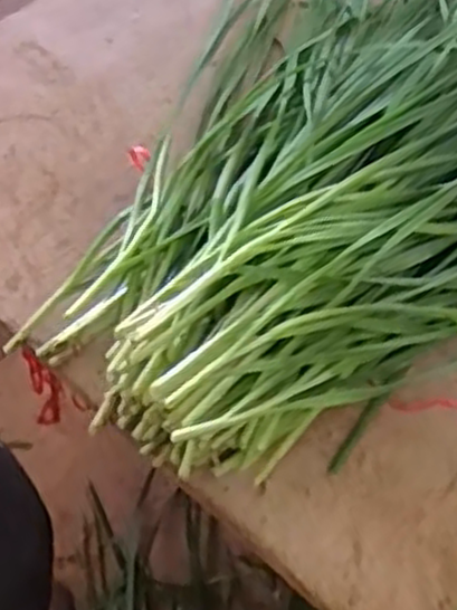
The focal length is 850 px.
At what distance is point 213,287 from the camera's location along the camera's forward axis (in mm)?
390

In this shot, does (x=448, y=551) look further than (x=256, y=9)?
No

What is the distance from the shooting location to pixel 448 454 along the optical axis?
432 mm

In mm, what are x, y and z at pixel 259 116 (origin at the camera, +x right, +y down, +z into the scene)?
(18, -110, 495)

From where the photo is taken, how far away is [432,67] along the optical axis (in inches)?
19.27

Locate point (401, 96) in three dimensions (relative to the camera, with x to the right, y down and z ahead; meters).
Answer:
(0.095, -0.115, 0.471)

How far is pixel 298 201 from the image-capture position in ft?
1.359

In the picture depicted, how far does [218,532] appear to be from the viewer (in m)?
0.776

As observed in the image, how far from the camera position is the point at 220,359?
0.376 m

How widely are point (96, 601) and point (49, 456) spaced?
0.146m

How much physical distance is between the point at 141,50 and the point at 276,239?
0.232 metres

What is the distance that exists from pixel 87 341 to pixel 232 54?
23.6cm

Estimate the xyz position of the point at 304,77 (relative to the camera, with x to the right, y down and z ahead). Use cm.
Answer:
(4.5, -13.4, 50.2)

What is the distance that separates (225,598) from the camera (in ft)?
2.461

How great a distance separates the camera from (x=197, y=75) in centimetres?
55.1

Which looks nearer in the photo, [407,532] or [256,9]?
[407,532]

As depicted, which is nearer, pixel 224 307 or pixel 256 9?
pixel 224 307

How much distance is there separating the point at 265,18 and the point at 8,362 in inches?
17.27

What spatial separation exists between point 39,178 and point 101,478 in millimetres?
378

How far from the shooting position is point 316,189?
0.424m

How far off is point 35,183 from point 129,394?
157 mm
